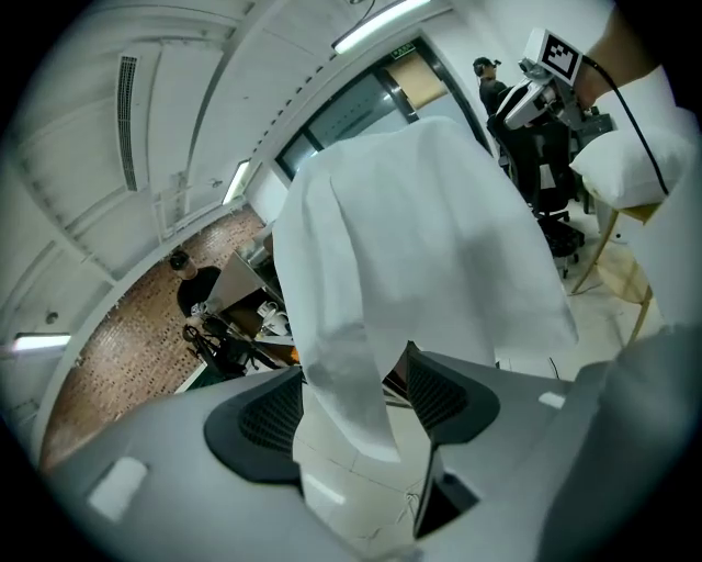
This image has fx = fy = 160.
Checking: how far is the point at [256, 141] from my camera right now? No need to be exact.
2.30 metres
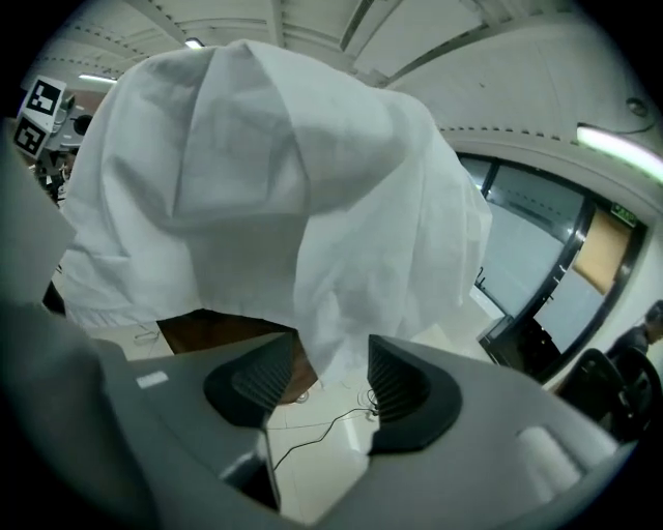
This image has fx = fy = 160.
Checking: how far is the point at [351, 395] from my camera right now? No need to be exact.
0.78 metres
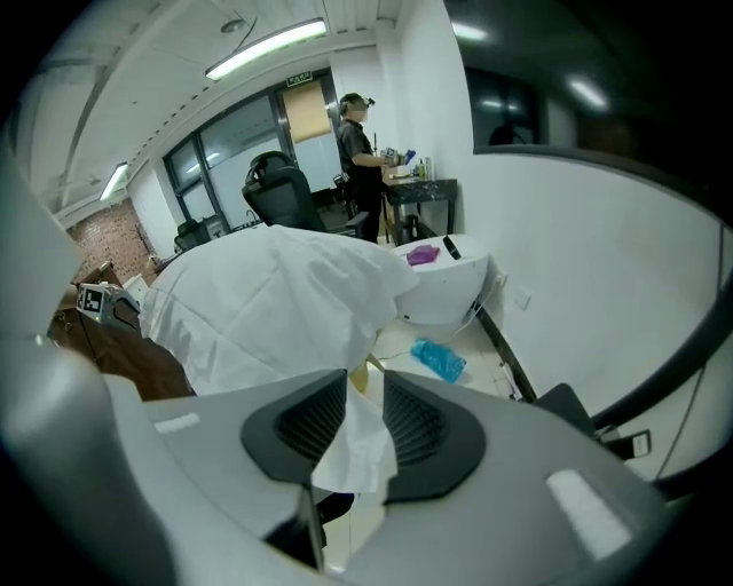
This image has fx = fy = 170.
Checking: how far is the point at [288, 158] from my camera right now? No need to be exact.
0.66 metres
